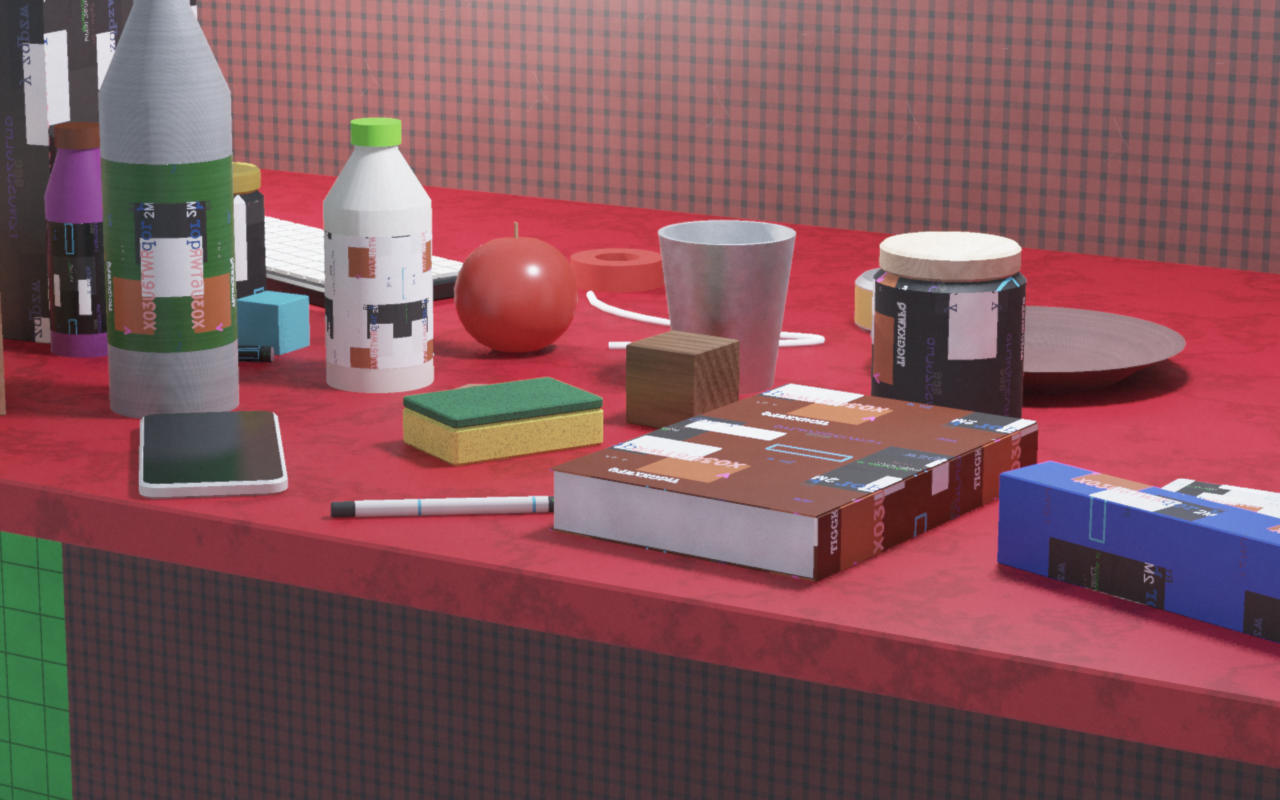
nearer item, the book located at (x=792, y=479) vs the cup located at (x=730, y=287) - The book
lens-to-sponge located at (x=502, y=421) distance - 1.68 metres
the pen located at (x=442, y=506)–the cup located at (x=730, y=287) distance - 0.31 metres
